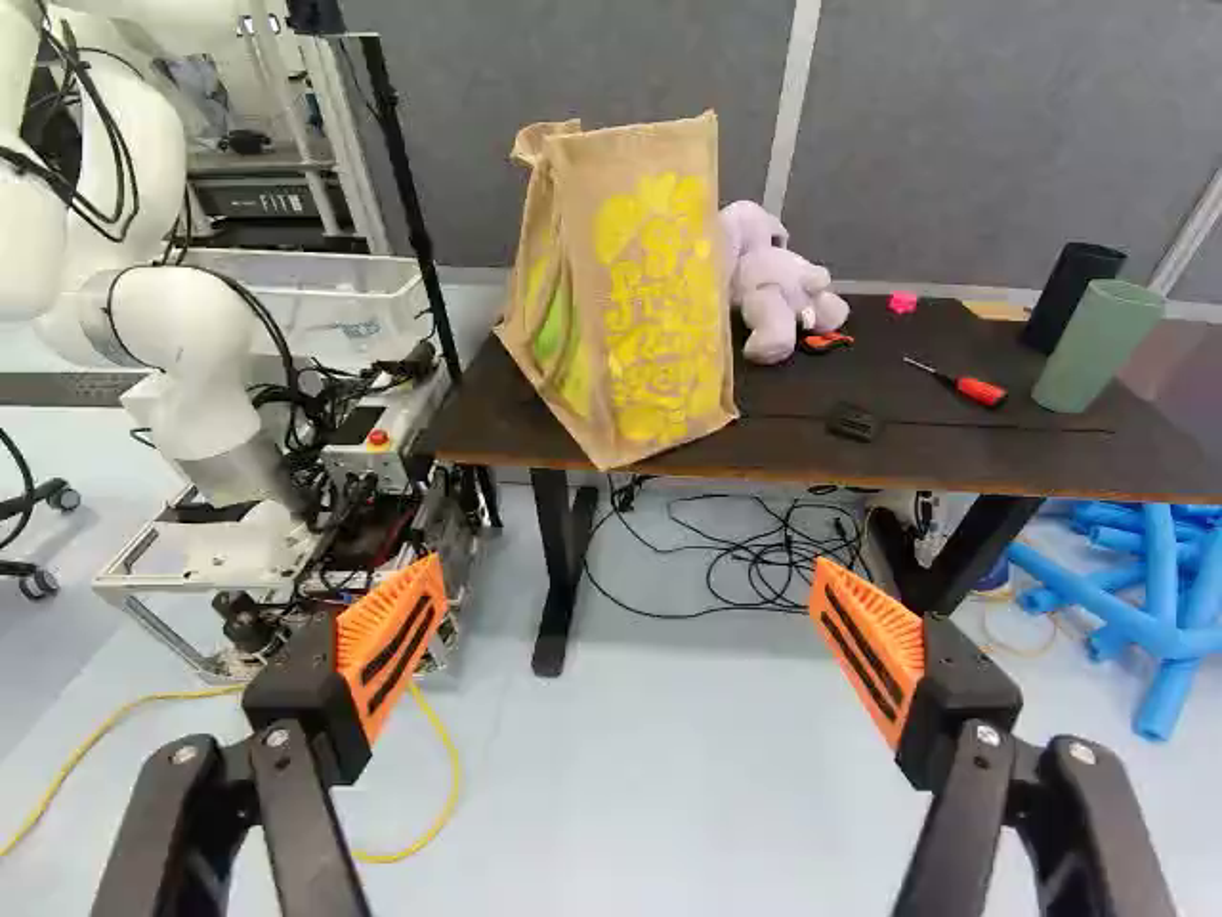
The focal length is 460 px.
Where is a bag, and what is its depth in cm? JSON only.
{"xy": [613, 325], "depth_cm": 44.8}
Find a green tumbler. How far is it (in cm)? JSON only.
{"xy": [1117, 314], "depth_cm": 54.0}
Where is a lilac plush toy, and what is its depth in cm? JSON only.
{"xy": [783, 291], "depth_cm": 71.7}
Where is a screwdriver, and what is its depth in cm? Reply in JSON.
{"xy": [969, 386], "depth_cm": 66.4}
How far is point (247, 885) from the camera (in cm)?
71.7
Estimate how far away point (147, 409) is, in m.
0.612
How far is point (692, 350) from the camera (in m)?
0.504
